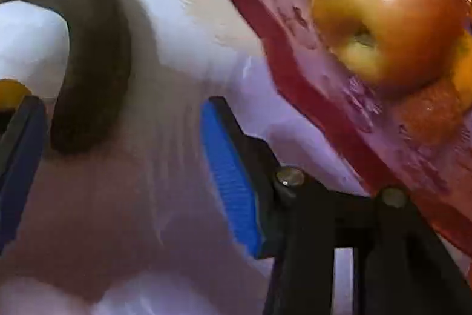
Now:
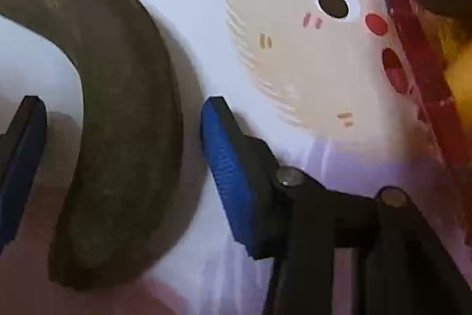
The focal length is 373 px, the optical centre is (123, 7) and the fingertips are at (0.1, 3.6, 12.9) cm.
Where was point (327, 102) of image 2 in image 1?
[247, 30]
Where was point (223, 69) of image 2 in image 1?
[171, 17]
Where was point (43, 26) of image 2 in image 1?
[45, 0]
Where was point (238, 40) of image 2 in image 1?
out of view
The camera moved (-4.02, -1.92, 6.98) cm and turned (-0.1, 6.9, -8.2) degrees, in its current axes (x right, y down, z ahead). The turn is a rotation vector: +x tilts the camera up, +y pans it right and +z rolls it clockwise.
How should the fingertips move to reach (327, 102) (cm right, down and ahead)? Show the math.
Same point in image 1: (247, 30)
Lens distortion: too large to triangulate
Estimated depth: about 13.3 cm
Right of the camera: about 8.4 cm
Down from the camera: about 3.9 cm
From the fingertips = (right, down, depth) - fingertips = (8.4, 3.9, 13.3) - (0.1, 3.6, 12.9) = (8.3, 0.3, 0.4) cm
Between the fingers? no
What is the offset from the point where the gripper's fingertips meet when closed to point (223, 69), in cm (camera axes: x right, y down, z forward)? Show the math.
Same point in image 1: (171, 17)
Lens distortion: small
Corrected for the turn = (171, 17) rotated by (0.1, -6.9, 8.2) degrees = (124, 20)
Parallax in x = 124 - 223 = -99 px
Pixels from centre = 124 - 123 = 1 px
Depth = (focal length * move right - pixels from centre * move ahead) / parallax = (373 * (-4.02) - 1 * 6.98) / (-99) = (-1499.46 - 6.98) / (-99) = -1506.44 / (-99) = 15.2 cm
Right of the camera: about 4.3 cm
Down from the camera: about 2.7 cm
From the fingertips = (right, down, depth) - fingertips = (4.3, 2.7, 15.2) - (0.1, 3.6, 12.9) = (4.2, -0.9, 2.3) cm
Between the fingers? no
